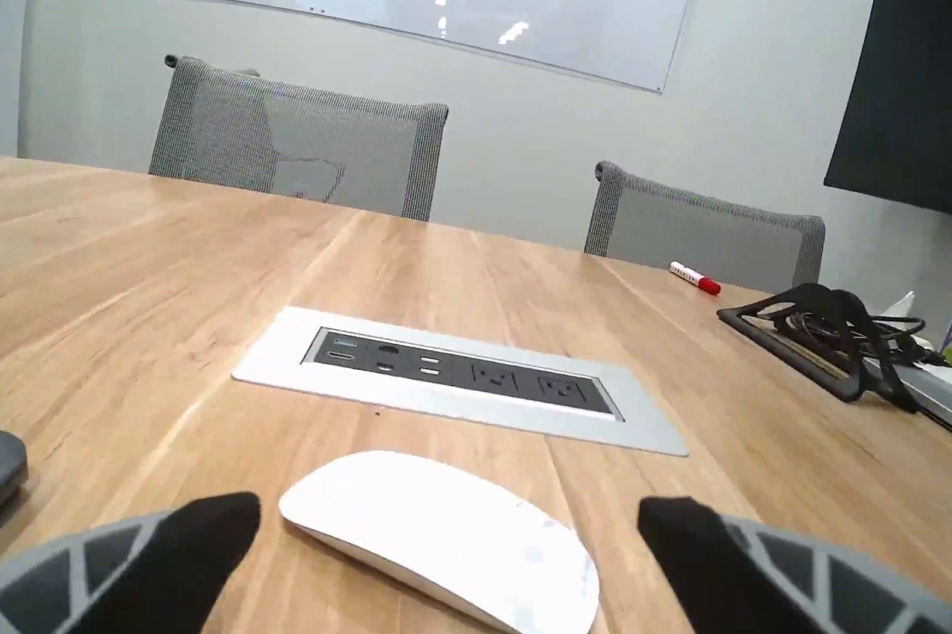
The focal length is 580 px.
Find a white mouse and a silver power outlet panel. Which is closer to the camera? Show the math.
White mouse: at (439, 548), depth ~ 18.0 cm
Silver power outlet panel: at (460, 378), depth ~ 34.6 cm
Comparison: 18.0 < 34.6
Closer to the camera: white mouse
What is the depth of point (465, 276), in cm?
60.5
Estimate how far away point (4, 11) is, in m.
1.962
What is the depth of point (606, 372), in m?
0.413
